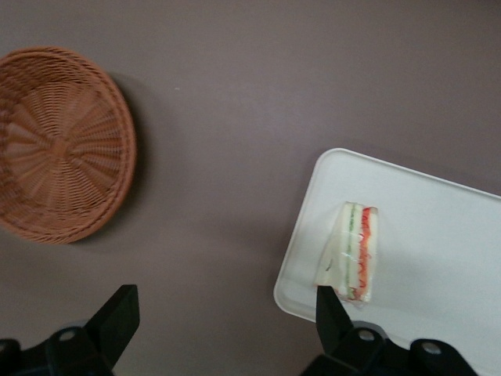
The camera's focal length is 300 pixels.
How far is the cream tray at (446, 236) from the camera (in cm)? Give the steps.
Real size ~ 24.1 cm
Opposite edges: (386, 331), (434, 177)
Size in the image = sqrt((434 - 386)**2 + (331 - 177)**2) = 161 px
Depth = focal length * real size / size in the image = 300 * 24.1 / 161 = 44.9 cm
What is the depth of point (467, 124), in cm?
42.1
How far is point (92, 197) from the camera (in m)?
0.489
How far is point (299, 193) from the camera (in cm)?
46.0
